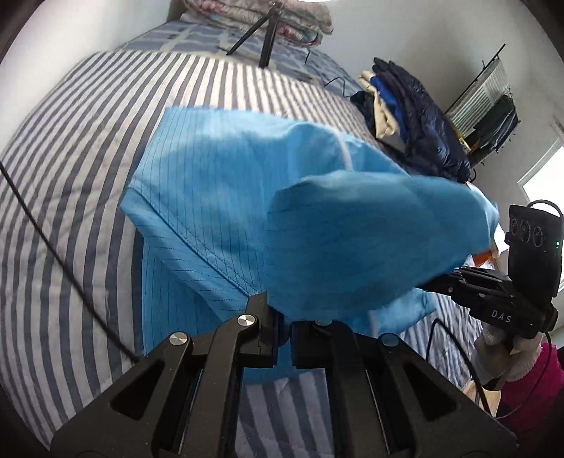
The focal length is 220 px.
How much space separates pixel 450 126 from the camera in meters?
0.466

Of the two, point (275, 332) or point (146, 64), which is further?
point (146, 64)

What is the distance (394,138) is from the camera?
41.9 cm

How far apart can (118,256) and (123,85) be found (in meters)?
0.277

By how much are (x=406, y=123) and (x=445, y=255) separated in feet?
1.486

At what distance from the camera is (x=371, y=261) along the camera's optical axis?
0.063m

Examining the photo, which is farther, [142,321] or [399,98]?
[399,98]

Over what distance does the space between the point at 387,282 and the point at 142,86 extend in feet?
1.222

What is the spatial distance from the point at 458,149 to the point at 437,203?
0.595 metres

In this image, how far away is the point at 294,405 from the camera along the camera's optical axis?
12.4 cm

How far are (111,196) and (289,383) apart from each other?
0.209 meters

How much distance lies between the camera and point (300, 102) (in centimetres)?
40.1

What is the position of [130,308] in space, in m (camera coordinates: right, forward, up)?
(-0.104, 0.115, -0.057)

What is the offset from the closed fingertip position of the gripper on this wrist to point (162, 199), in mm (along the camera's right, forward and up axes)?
(-82, 4, 52)

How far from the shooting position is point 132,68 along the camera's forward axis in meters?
0.243

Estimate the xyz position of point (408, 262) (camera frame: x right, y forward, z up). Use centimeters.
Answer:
(4.1, 6.2, -1.3)

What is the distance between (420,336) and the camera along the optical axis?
0.691 feet

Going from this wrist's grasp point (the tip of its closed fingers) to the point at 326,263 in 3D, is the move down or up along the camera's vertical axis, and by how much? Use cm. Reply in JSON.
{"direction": "up", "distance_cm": 2.3}

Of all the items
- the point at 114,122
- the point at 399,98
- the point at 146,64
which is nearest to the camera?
the point at 114,122

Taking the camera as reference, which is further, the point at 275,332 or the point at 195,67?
the point at 195,67

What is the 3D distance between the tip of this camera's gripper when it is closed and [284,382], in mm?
84

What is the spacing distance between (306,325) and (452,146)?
1.973ft

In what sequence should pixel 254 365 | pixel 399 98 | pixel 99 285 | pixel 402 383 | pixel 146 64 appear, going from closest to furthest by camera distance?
pixel 402 383 < pixel 254 365 < pixel 99 285 < pixel 146 64 < pixel 399 98

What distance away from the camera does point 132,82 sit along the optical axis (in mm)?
224

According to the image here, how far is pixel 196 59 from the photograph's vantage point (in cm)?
33.5

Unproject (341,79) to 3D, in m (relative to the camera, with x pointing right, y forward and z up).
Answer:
(0.270, 0.812, 0.664)

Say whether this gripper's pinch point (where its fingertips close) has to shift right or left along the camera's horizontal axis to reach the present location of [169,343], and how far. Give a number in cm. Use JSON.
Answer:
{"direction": "left", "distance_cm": 3.9}
